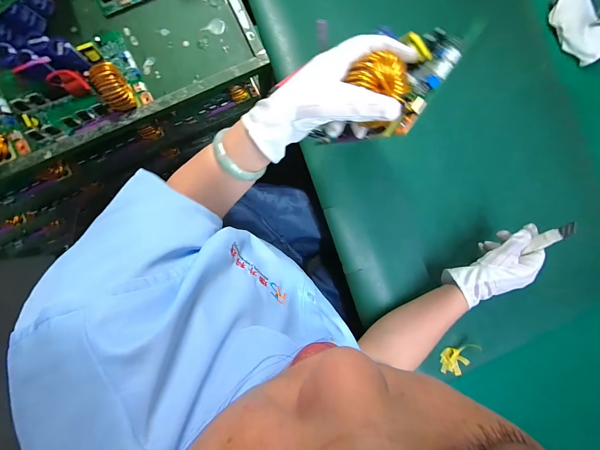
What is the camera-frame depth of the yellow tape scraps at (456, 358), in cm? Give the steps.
Edges: (442, 350), (481, 350)
Physical span across the view: about 7.2 cm
Apparent span = 481 - 442 = 39 px
Focal length: about 270 px
Depth = focal length * physical span / apparent span = 270 * 7.2 / 39 = 49.8 cm
